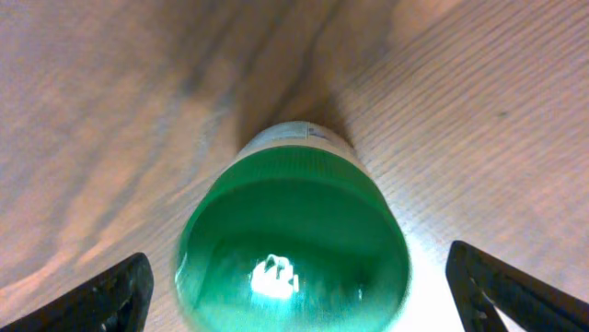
So how far away from us is pixel (266,70) in this picture? Use millimetres. 148 millimetres
So how far away from us is pixel (145,74) in this picture? Use millimetres. 152 millimetres
So how far away from us is pixel (459,112) in this picture? Use millimetres. 148 millimetres
